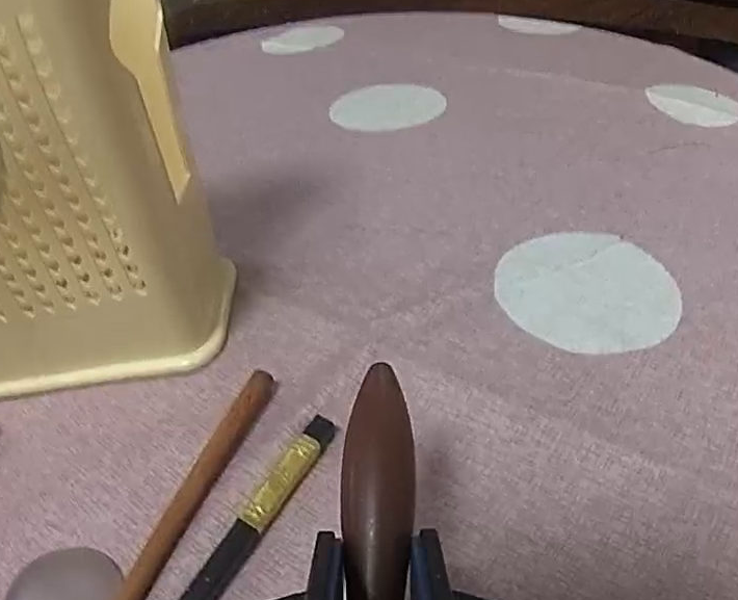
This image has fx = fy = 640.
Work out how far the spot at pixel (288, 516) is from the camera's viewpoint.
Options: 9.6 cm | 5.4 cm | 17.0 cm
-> 17.0 cm
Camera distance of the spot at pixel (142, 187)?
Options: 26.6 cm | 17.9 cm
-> 17.9 cm
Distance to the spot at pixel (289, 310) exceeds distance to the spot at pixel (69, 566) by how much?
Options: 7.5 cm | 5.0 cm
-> 7.5 cm
